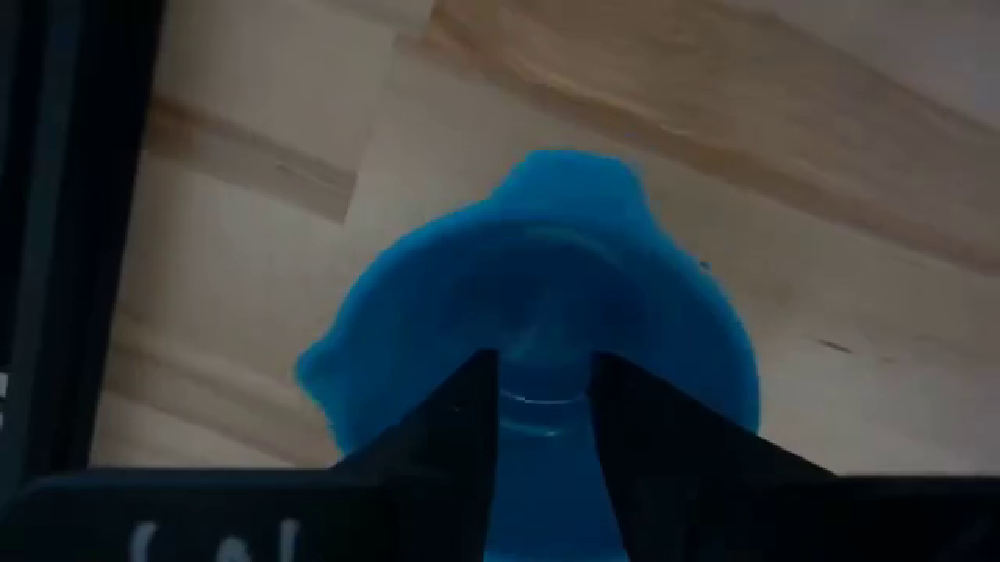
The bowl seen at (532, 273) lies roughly 24mm from the fingertips.
